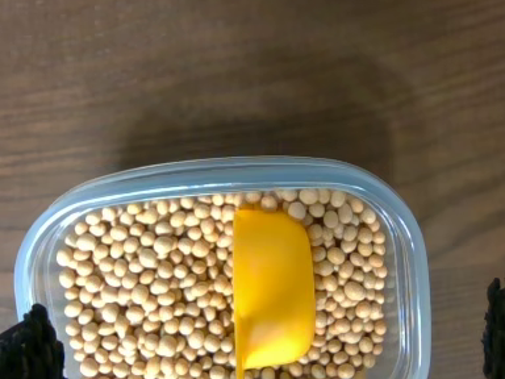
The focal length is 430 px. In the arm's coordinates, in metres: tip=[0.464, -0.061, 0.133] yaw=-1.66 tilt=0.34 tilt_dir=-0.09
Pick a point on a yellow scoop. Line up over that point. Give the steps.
Yellow scoop: pixel (272, 258)
Where the gripper would land: (259, 261)
Error right in the picture ≈ 0.005 m
Error up in the picture ≈ 0.000 m
Picture right, in the arm's axes = (cos(yaw), sin(yaw)) = (cos(-1.66), sin(-1.66)) = (-0.089, -0.996)
Picture up, in the arm's axes = (-sin(yaw), cos(yaw)) = (0.996, -0.089)
Move = error right * picture right + error up * picture up = 0.005 * (-0.089, -0.996) + 0.000 * (0.996, -0.089) = (0.000, -0.005) m
New position = tip + move = (0.464, -0.061) + (0.000, -0.005) = (0.464, -0.066) m
Distance to move = sqrt(0.000^2 + (-0.005)^2) = 0.005 m
Lined up before the move (within 0.02 m)? 0.005 < 0.02, so yes
